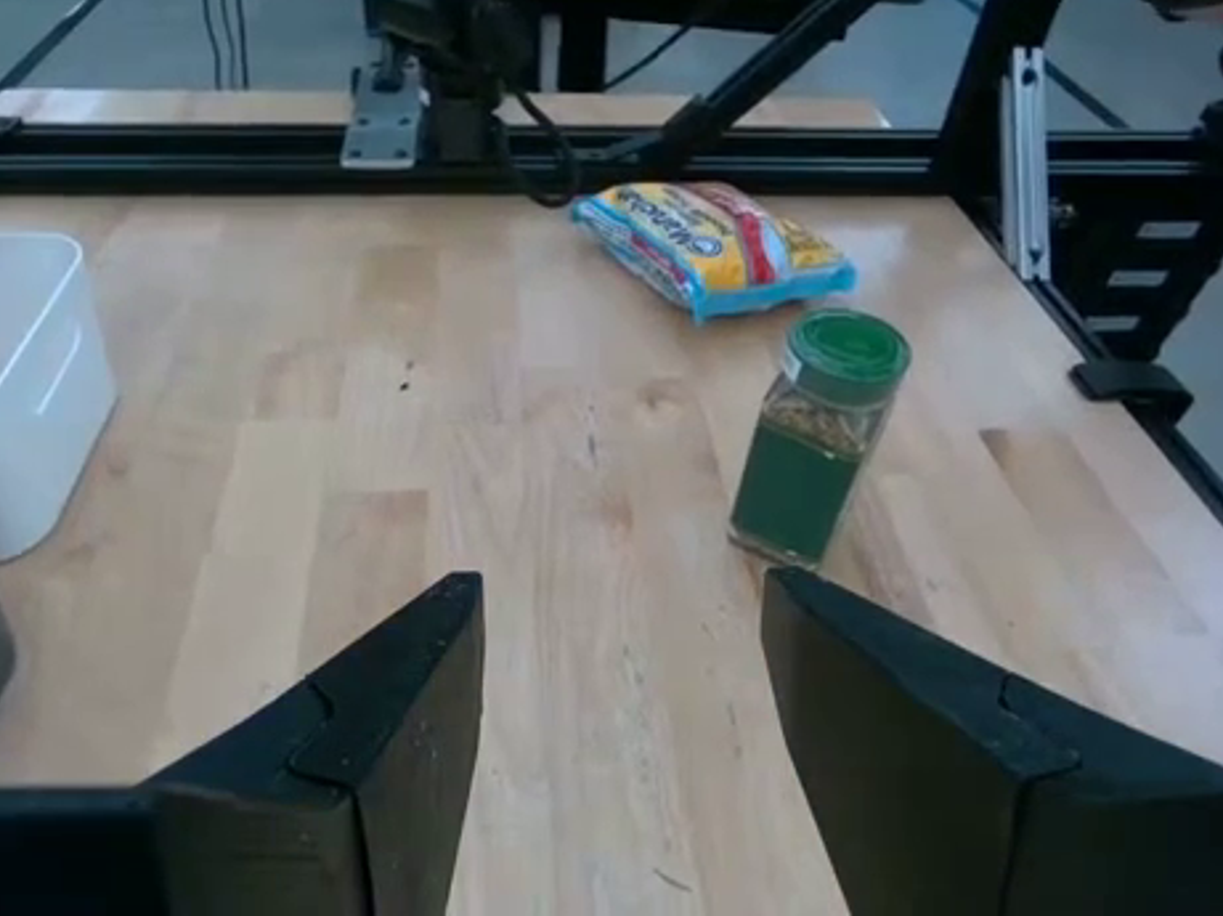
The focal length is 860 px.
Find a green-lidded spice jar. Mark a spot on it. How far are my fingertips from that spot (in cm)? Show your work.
Where the fingertips would meet: pixel (617, 597), depth ≈ 11.0 cm
Green-lidded spice jar: pixel (844, 349), depth ≈ 31.1 cm
Forward = object depth − fingertip depth = 31.1 − 11.0 = 20.1 cm
Right of the fingertips ≈ 10.1 cm
Down from the fingertips ≈ -5.4 cm
Straight-line distance = √(forward² + right² + down²) = √(20.1² + 10.1² + (-5.4)²) = 23.1 cm
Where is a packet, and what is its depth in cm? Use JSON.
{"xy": [722, 256], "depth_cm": 47.5}
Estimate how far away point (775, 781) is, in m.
0.303
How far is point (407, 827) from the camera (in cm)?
7.0
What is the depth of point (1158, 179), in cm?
62.0
